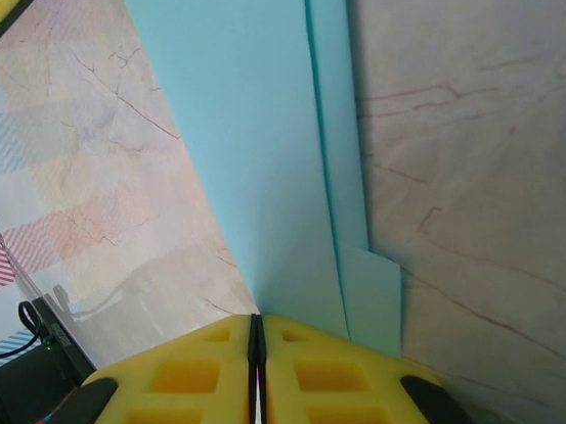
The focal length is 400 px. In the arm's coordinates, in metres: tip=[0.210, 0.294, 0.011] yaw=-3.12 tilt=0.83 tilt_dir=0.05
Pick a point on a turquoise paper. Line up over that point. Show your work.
Turquoise paper: pixel (247, 121)
Where the gripper would land: (270, 325)
Error right in the image ~ -0.003 m
Error up in the image ~ 0.051 m
Image right, in the arm's axes = (cos(yaw), sin(yaw)) = (cos(-3.12), sin(-3.12)) = (-1.000, -0.022)
Image up, in the arm's axes = (-sin(yaw), cos(yaw)) = (0.022, -1.000)
Move = error right * image right + error up * image up = -0.003 * (-1.000, -0.022) + 0.051 * (0.022, -1.000) = (0.004, -0.051) m
Target = tip + move = (0.210, 0.294) + (0.004, -0.051) = (0.214, 0.243) m
Distance to move = sqrt(0.004**2 + (-0.051)**2) = 0.051 m
Lined up already (within 0.02 m)? 0.051 >= 0.02, so no
